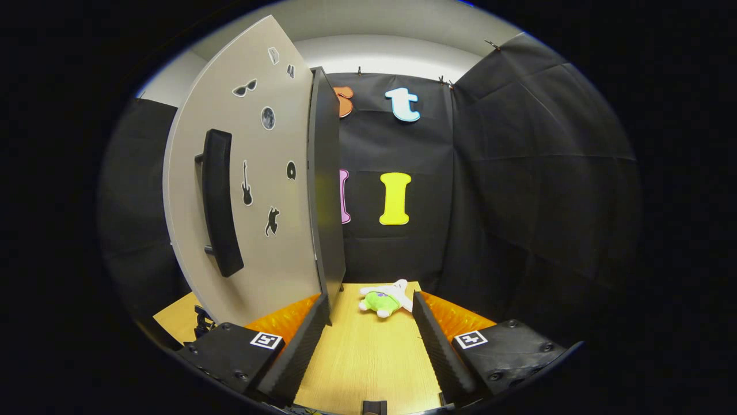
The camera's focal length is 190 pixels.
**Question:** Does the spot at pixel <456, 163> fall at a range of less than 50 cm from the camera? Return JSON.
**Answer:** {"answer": false}

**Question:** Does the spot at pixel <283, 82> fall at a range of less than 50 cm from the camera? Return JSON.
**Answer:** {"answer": true}

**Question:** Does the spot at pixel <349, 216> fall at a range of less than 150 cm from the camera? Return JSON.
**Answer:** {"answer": true}

